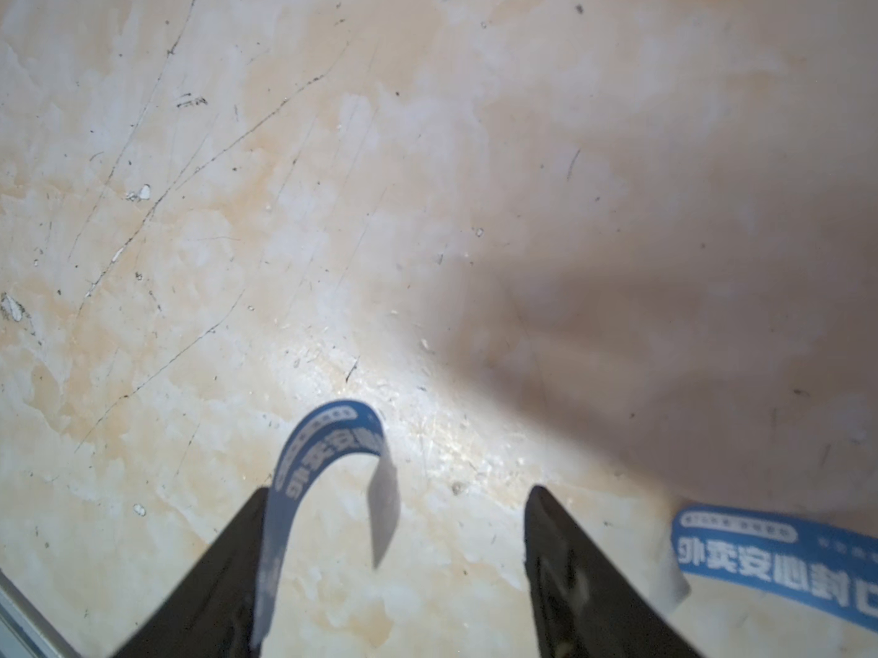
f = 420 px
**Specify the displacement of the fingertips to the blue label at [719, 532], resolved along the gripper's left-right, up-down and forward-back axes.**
Right: 9.0 centimeters, then down: 2.4 centimeters, then forward: 1.3 centimeters.

